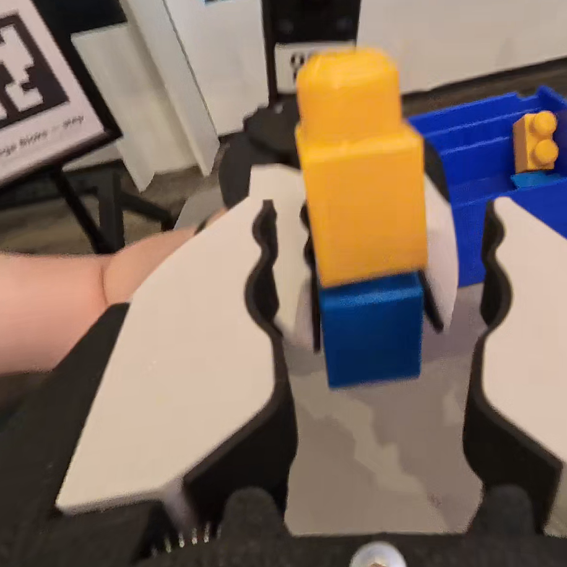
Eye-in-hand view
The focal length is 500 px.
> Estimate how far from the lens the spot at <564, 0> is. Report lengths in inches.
93.9 in
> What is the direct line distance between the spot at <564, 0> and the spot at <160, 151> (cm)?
243.0 cm
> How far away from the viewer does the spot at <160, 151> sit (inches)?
114.1 in
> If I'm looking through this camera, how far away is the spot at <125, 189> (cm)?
295.1 cm
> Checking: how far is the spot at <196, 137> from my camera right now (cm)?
267.8 cm
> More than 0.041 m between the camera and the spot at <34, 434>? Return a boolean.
true
